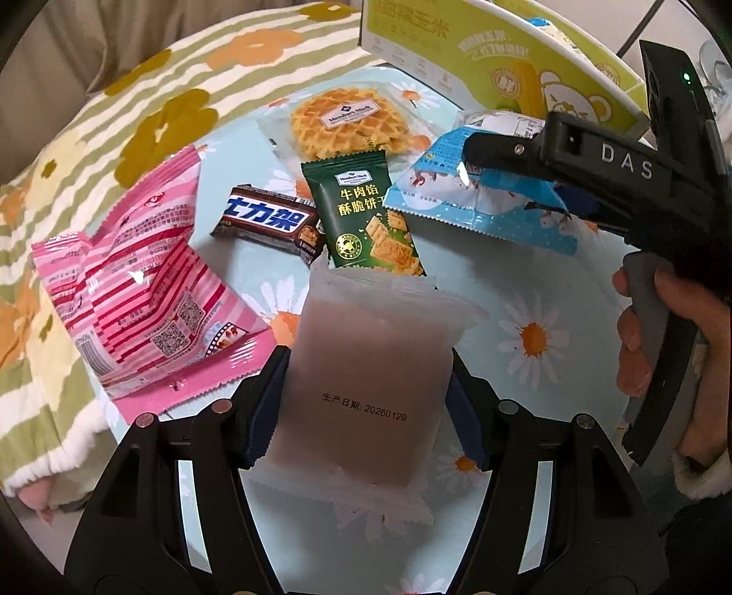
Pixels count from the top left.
Question: I'd like to know the distance between the point at (176, 410) and the frosted pouch near (366, 366). Reply in plain English.
Answer: About 121 mm apart.

Question: I'd like to know the distance between the point at (566, 259) and the point at (363, 79). Reply in plain English.
Answer: About 260 mm apart.

Question: I'd like to know the distance between the point at (349, 115) and the point at (287, 401). Reply in plain English.
Answer: About 181 mm apart.

